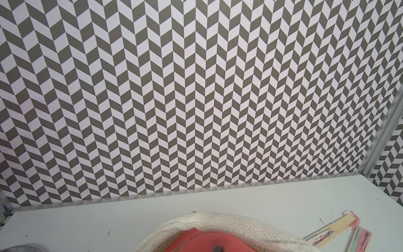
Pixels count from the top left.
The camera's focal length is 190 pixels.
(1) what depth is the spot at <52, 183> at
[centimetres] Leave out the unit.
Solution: 50.7
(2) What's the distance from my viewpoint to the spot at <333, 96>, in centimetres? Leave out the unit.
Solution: 54.7
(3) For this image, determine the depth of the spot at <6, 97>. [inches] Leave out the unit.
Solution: 16.4
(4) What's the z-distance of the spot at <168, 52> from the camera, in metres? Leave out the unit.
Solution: 0.433
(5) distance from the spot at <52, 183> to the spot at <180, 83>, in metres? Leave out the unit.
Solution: 0.417
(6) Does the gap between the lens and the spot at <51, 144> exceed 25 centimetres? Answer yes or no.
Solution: Yes.
